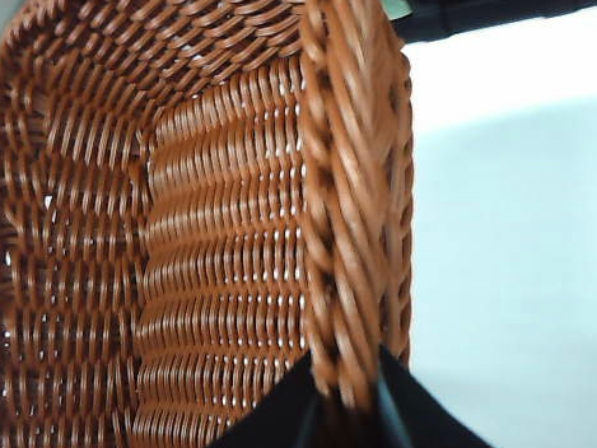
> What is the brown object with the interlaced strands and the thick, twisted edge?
A wicker basket.
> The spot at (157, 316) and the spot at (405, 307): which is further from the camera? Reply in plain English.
Comparing how far the spot at (157, 316) and the spot at (405, 307) are from the camera, the farther is the spot at (157, 316).
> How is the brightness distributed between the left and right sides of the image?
The right side is considerably brighter than the left.
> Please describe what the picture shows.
The picture shows a close view of a brown woven wicker basket with a braided rim, beside a pale surface, with dark gripper parts at the bottom edge.
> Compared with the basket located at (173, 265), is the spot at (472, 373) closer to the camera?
No
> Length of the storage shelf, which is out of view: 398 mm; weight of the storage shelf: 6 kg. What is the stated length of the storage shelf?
398 mm.
